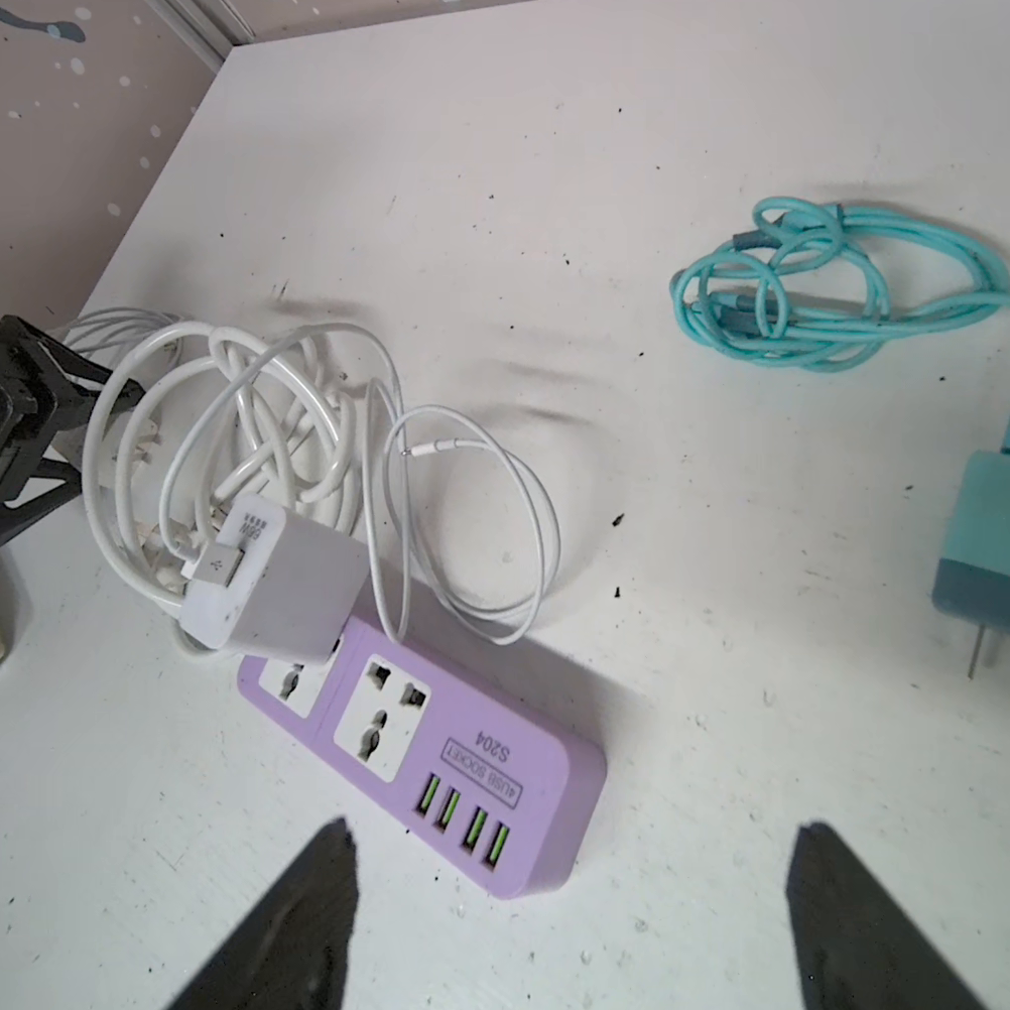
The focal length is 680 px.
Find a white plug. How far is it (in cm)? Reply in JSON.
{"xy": [279, 572], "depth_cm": 24.0}
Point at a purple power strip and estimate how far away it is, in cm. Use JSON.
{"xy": [488, 777], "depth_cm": 22.8}
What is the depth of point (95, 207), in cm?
59.8
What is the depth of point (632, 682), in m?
0.250
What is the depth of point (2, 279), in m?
0.554
